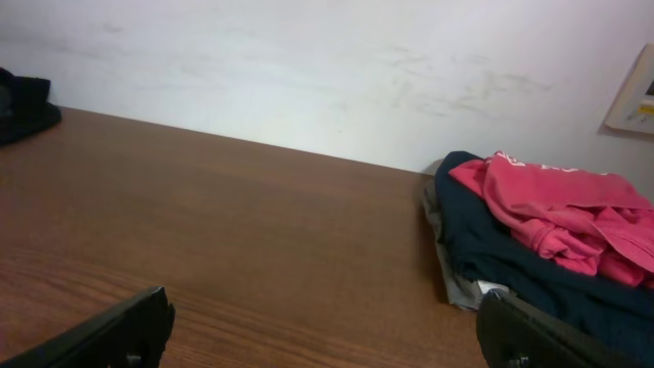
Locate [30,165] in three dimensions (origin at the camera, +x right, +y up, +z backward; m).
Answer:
(-0.432, 0.026, -0.483)

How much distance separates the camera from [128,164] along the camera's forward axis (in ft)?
1.708

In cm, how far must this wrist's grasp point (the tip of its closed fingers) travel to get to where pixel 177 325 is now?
24.0

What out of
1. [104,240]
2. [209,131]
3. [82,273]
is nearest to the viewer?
[82,273]

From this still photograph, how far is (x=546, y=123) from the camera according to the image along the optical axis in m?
0.537

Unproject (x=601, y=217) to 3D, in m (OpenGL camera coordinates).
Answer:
(0.289, -0.036, -0.343)

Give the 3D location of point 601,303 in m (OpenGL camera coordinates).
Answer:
(0.244, -0.105, -0.288)

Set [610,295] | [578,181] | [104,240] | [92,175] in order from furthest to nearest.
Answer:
[92,175] → [578,181] → [104,240] → [610,295]

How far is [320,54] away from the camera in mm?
561

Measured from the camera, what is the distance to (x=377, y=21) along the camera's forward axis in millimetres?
520

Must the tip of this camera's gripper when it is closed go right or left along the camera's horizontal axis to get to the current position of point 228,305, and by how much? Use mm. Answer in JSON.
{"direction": "left", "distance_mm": 88}

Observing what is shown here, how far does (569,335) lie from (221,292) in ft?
0.992

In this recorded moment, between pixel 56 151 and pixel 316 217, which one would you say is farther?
pixel 56 151

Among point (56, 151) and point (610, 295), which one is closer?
point (610, 295)

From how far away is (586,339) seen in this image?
6.4 centimetres

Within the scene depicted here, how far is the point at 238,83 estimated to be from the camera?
61.3 cm

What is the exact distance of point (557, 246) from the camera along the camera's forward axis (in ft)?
1.016

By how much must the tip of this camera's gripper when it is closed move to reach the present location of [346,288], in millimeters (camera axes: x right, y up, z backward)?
(24, -74, -246)

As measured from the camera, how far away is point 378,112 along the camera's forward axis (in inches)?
23.03

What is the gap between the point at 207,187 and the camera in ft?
1.596

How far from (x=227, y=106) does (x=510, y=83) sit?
0.495 m

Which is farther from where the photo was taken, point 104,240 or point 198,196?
point 198,196

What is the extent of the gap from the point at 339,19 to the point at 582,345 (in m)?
0.552

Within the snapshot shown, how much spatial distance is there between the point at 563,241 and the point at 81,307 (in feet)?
1.450

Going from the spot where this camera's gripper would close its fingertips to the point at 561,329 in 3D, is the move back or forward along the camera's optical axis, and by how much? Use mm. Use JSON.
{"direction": "back", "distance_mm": 27}

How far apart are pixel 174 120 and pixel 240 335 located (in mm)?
529

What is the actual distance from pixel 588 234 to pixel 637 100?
319 millimetres
